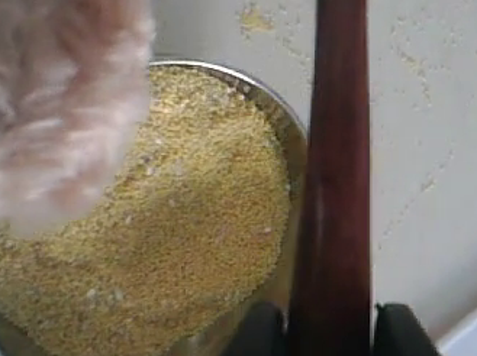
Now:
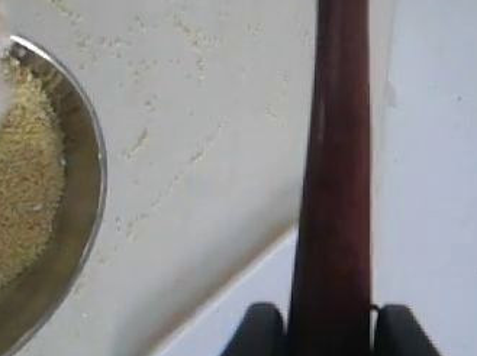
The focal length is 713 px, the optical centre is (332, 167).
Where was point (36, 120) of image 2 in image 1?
[262, 149]
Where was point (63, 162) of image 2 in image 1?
[287, 187]
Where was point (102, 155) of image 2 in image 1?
hidden
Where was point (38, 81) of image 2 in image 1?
[262, 113]
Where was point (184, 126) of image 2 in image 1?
[414, 155]
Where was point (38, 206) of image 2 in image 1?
[267, 228]
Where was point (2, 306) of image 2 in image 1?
[238, 319]
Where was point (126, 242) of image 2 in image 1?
hidden
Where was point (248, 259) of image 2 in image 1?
out of view
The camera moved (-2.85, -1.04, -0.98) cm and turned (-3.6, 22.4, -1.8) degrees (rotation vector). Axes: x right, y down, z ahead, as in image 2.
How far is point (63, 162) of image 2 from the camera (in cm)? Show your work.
Same point in image 1: (287, 187)
Lens distortion: small
Corrected for the turn = (287, 187) rotated by (3.6, -22.4, 1.8) degrees = (-16, 135)
Parallax in x = -16 - 63 = -79 px
Pixels from centre = -16 - 332 = -348 px
Depth = (focal length * move right - pixels from centre * move ahead) / parallax = (713 * (-2.85) - (-348) * (-0.98)) / (-79) = (-2032.05 - 341.04) / (-79) = -2373.09 / (-79) = 30.0 cm
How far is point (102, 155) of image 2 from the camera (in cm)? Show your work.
Same point in image 1: hidden, so can't triangulate
Depth ~ 28.8 cm
